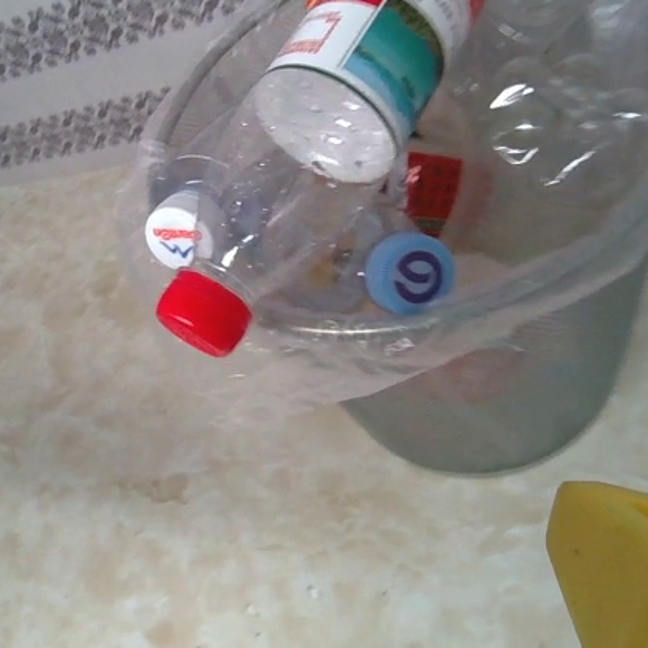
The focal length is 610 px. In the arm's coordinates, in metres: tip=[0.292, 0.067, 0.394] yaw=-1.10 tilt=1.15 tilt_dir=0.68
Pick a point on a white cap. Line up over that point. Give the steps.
White cap: at (173, 234)
Where the gripper would land: below the image
Offset right in the image ~ -0.069 m
Offset up in the image ~ 0.143 m
Image right, in the arm's axes = (cos(yaw), sin(yaw)) = (cos(-1.10), sin(-1.10)) = (0.454, -0.891)
Image up, in the arm's axes = (-sin(yaw), cos(yaw)) = (0.891, 0.454)
Move = offset right * image right + offset up * image up = -0.069 * (0.454, -0.891) + 0.143 * (0.891, 0.454) = (0.096, 0.126) m
New position = tip + move = (0.292, 0.067) + (0.096, 0.126) = (0.388, 0.193) m
Distance to move = sqrt(0.096**2 + 0.126**2) = 0.158 m
Lined up before moving (within 0.02 m)? 0.158 >= 0.02, so no
